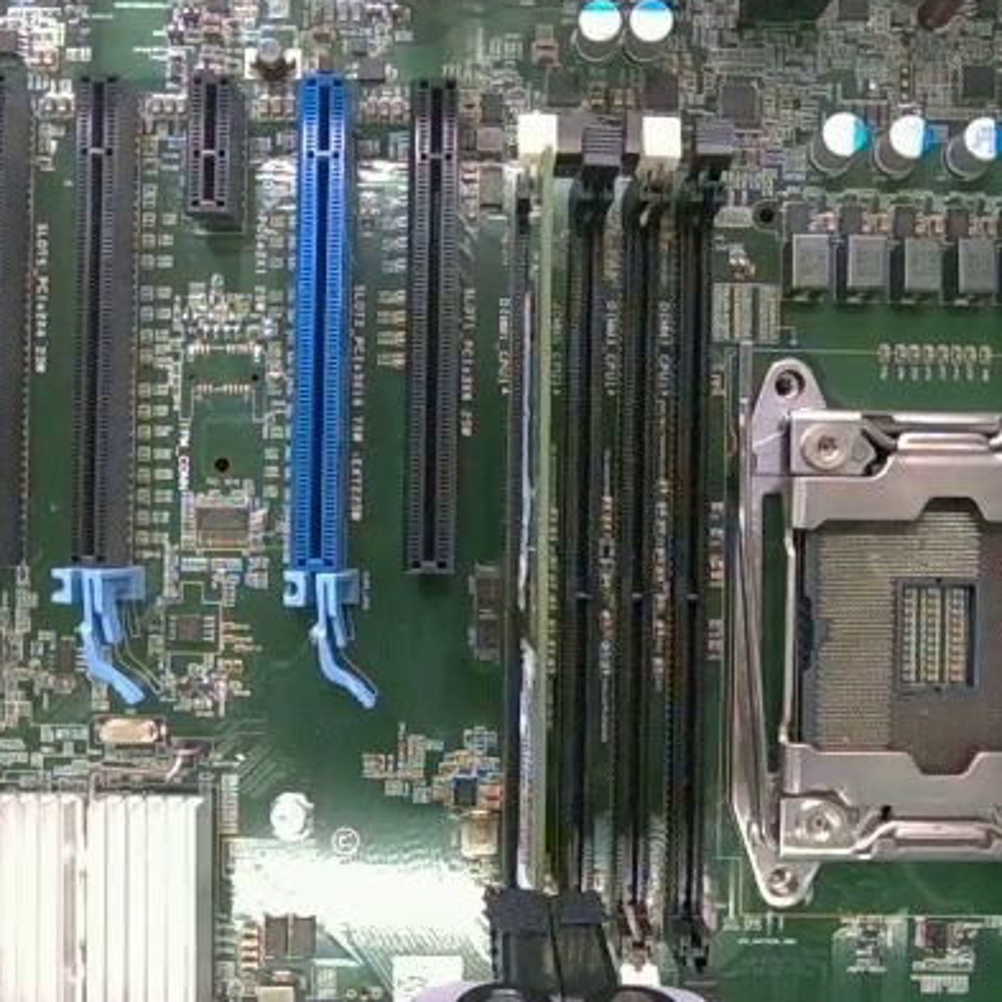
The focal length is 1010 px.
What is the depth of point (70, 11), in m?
0.190
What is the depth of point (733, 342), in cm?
19.1
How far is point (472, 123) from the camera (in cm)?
19.1
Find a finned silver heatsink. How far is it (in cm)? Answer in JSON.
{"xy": [82, 896], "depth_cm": 18.1}
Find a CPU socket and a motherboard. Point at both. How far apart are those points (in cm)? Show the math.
CPU socket: at (954, 666), depth ≈ 18.8 cm
Motherboard: at (373, 434), depth ≈ 19.0 cm
Difference across the image ≈ 11.8 cm
Depth difference = 19.0 - 18.8 = 0.2 cm
Straight-line distance = √(difference across the image² + depth difference²) = √(11.8² + 0.2²) = 11.8 cm
